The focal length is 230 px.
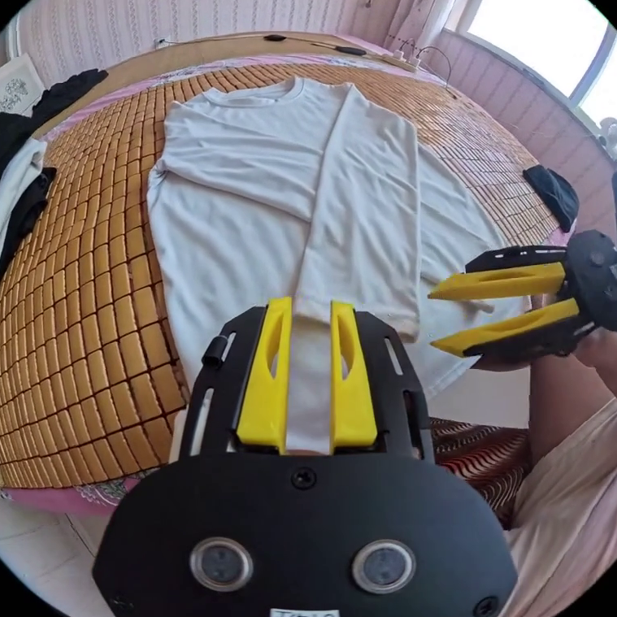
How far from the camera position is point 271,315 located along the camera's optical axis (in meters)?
0.11

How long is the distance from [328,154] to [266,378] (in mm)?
343

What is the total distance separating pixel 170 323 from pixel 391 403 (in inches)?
7.96

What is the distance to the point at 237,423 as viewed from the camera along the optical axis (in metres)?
0.07

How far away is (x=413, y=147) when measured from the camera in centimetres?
33.7

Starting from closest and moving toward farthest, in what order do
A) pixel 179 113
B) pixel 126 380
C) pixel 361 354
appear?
pixel 361 354, pixel 126 380, pixel 179 113

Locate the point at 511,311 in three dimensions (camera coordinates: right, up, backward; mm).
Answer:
(306, -8, -262)

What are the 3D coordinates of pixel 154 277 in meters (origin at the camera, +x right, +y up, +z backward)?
(-0.167, 0.032, -0.214)

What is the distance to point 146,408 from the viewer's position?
0.565 feet

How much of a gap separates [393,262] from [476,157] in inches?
19.35

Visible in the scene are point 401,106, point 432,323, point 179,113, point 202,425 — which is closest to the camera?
point 202,425

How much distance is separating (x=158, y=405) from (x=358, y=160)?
41.1 cm

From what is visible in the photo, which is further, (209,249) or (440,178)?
(440,178)

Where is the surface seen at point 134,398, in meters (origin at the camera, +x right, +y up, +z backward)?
(-0.166, -0.088, -0.173)

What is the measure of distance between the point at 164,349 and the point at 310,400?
0.15m

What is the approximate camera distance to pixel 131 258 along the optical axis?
21.5cm

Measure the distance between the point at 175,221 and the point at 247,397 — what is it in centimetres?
24.7

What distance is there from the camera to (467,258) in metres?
0.27

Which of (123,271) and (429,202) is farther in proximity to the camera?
(429,202)

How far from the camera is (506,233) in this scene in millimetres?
313

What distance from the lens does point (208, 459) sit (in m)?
0.05

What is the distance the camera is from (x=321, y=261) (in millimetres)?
236
